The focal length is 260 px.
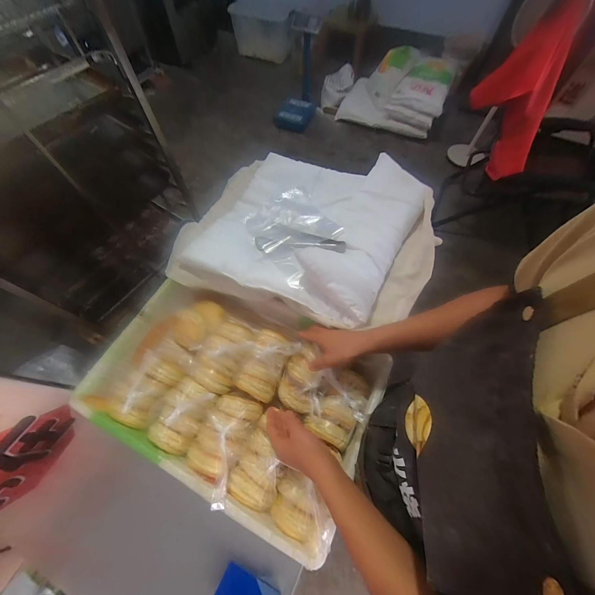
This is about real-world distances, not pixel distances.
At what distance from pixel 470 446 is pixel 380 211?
54.4 cm

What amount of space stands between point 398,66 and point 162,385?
2.696 metres

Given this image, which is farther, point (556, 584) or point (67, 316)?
point (67, 316)

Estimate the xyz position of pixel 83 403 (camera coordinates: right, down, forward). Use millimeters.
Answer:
(-458, 227, 553)

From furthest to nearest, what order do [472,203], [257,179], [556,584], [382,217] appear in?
[472,203]
[257,179]
[382,217]
[556,584]

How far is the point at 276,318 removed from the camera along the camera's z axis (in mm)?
725

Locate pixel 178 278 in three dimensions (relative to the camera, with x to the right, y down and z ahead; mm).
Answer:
(-314, -49, 685)

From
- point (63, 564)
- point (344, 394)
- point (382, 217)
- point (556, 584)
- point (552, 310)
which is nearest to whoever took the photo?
point (556, 584)

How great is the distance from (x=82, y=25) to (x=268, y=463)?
110.2cm

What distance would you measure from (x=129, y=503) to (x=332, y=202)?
5.081 feet

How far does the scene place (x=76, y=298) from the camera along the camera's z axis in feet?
3.229

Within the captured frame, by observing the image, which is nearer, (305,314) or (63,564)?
(305,314)

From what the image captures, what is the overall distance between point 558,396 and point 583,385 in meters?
0.029

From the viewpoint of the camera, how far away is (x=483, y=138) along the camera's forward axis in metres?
2.161

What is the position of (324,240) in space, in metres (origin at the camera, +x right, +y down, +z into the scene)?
(0.068, -0.143, 0.650)

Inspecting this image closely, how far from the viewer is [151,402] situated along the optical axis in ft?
1.902

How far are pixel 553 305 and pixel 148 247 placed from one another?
1.419 m

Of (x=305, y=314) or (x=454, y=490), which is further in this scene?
(x=305, y=314)

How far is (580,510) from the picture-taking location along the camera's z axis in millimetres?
151

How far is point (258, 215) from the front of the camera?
29.45 inches

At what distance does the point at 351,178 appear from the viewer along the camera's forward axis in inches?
29.03

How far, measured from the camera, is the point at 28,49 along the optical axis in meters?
0.757

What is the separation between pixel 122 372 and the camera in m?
0.637
